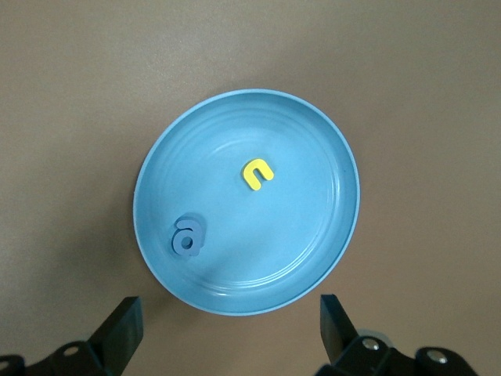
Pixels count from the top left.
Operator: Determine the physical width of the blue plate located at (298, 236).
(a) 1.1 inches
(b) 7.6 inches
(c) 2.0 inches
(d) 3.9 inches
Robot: b
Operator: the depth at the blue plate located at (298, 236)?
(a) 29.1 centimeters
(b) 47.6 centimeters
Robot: a
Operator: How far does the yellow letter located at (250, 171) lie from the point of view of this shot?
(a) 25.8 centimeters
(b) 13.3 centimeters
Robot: a
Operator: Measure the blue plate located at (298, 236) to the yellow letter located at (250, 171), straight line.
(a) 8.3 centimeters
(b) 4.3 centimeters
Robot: a
